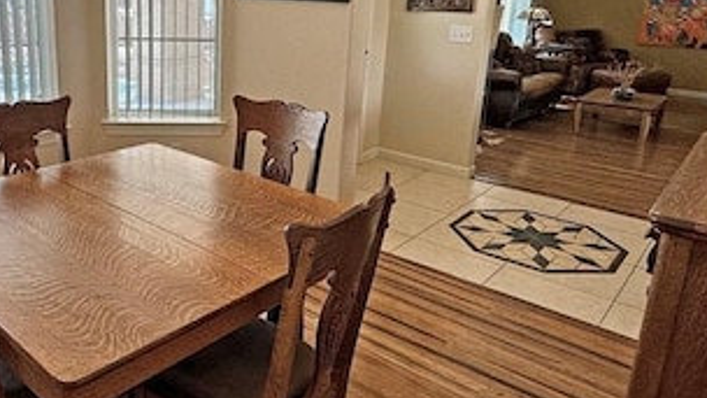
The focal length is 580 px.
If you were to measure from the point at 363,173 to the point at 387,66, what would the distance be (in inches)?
37.9

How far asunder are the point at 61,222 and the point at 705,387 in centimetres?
170

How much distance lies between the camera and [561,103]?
7.89 m

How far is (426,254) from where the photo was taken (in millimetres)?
3490

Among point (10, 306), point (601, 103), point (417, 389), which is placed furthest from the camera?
point (601, 103)

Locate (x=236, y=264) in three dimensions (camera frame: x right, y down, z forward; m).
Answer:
(-0.31, 0.17, 1.49)

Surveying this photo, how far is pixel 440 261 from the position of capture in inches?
135

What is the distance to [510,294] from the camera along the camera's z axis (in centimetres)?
318

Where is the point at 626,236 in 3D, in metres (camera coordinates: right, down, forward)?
(1.56, 0.19, 4.06)

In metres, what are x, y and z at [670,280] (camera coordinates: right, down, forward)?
(0.70, 0.17, 1.61)

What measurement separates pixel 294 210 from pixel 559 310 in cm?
171

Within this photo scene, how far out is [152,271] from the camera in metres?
1.41

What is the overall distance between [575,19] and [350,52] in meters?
8.33

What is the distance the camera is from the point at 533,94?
22.6 feet

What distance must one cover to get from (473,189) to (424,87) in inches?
36.8

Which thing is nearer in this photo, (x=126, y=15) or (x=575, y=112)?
(x=126, y=15)

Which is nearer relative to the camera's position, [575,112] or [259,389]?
[259,389]

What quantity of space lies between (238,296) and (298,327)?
0.61 feet

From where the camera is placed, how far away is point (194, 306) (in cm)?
129

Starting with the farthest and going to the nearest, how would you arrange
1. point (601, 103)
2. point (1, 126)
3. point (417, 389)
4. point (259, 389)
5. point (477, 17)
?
point (601, 103) > point (477, 17) > point (417, 389) > point (1, 126) > point (259, 389)

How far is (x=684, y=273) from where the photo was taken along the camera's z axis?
1.60m

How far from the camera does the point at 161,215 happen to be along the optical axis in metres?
1.74

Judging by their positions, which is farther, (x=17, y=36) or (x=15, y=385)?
(x=17, y=36)
